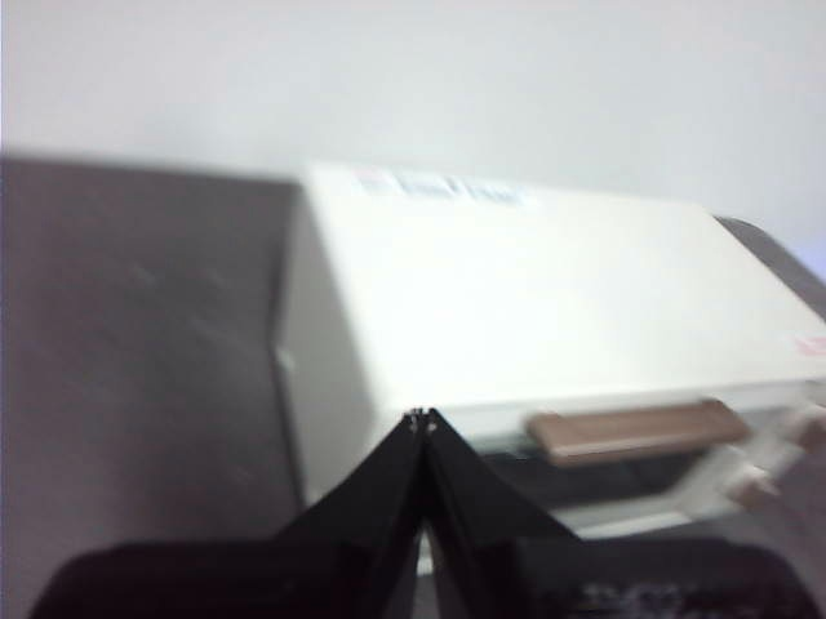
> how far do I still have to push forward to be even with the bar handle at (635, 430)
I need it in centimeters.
16.2 centimeters
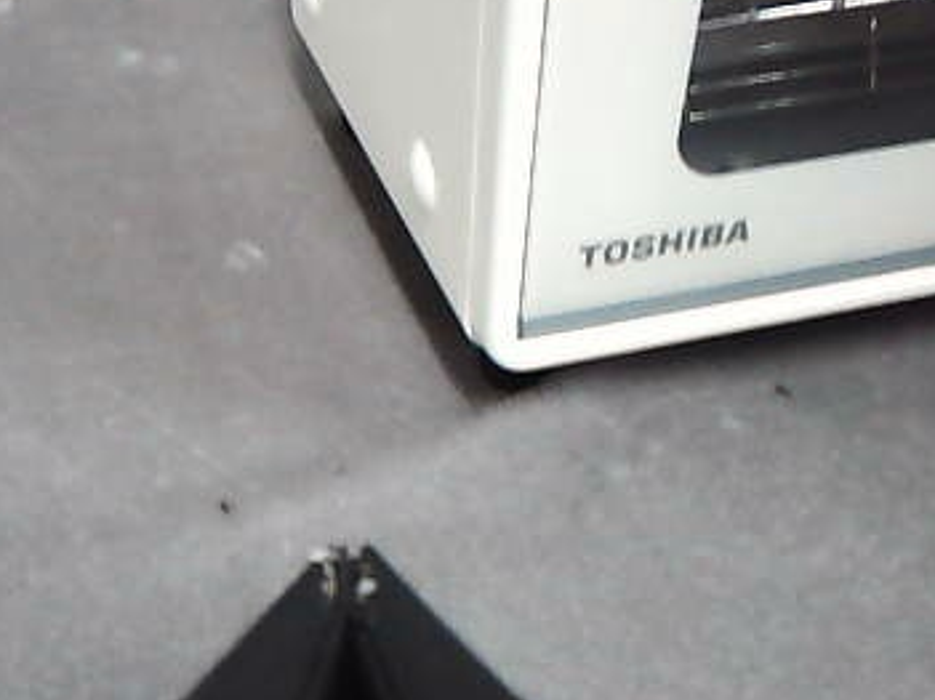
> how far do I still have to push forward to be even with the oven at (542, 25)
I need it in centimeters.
12.5 centimeters
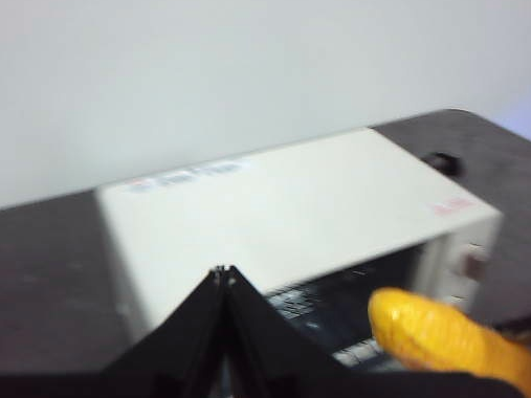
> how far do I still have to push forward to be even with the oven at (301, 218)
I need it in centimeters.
31.4 centimeters
